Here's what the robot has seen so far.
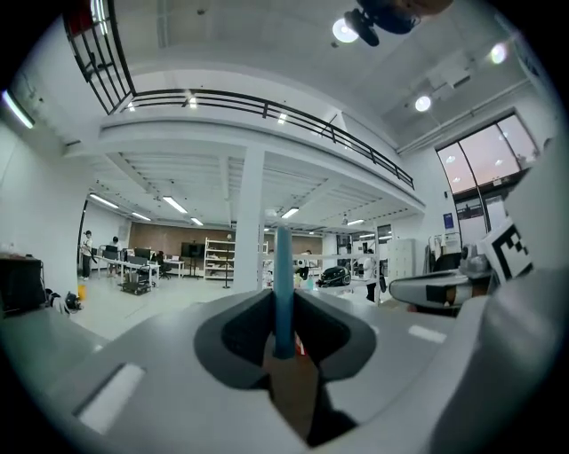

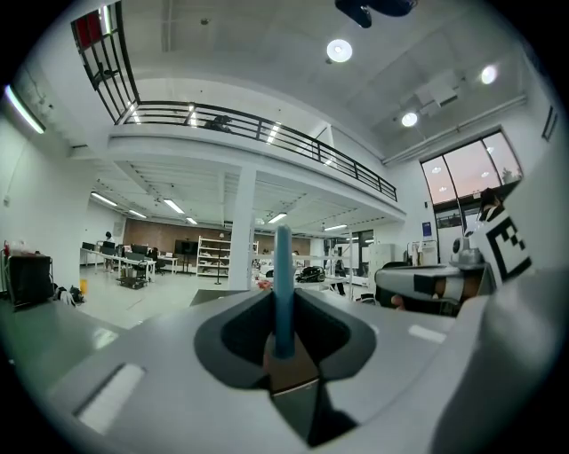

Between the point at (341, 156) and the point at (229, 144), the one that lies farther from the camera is the point at (341, 156).
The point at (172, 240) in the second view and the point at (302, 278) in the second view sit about 6.40 m from each other.
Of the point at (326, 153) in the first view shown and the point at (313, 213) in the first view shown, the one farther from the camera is the point at (313, 213) in the first view shown.
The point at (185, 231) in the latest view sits 5.59 m from the camera.
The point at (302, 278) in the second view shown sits 2.06 m from the camera.
